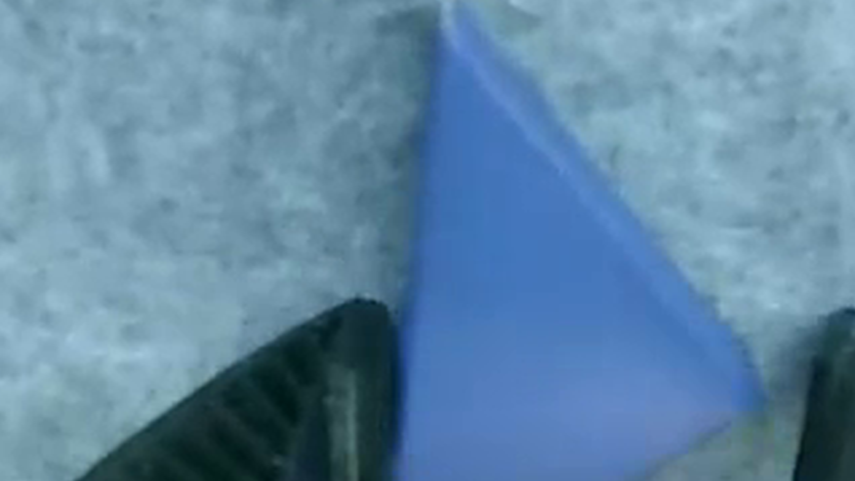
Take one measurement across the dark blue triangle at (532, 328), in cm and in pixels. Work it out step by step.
Real size: about 3.0 cm
Edges: (405, 314), (742, 353)
Size in the image = sqrt((742 - 405)^2 + (353 - 314)^2) = 339 px
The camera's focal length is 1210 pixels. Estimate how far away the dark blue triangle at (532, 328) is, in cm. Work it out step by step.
Depth = focal length * real size / size in the image = 1210 * 3.0 / 339 = 10.7 cm
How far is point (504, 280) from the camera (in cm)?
10.3
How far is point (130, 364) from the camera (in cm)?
12.2
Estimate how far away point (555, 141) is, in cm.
10.2
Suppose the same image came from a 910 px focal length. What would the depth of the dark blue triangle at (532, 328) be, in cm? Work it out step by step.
Depth = focal length * real size / size in the image = 910 * 3.0 / 339 = 8.1 cm
